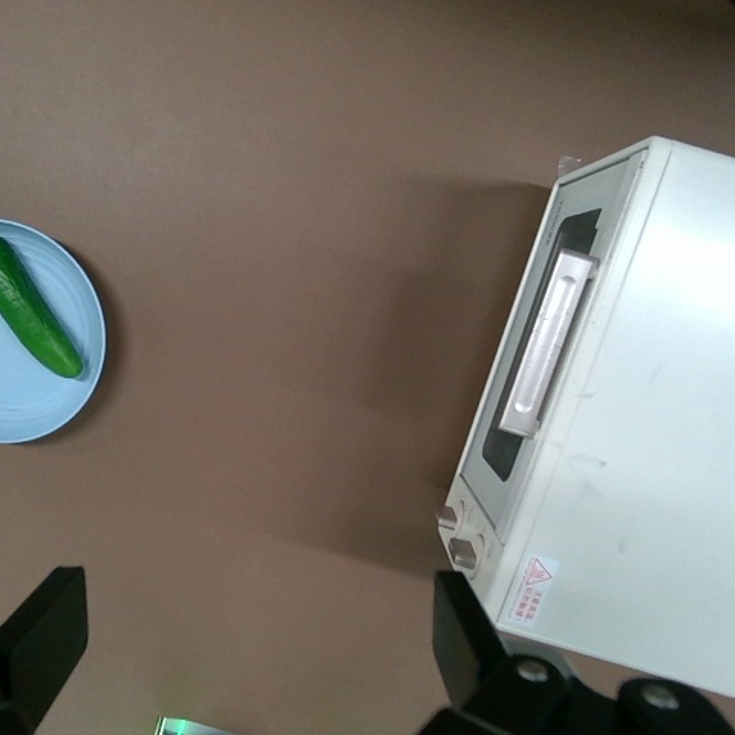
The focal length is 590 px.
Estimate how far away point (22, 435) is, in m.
0.613
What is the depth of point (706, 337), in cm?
38.8
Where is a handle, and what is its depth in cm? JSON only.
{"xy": [571, 274], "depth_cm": 40.3}
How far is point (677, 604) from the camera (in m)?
0.420
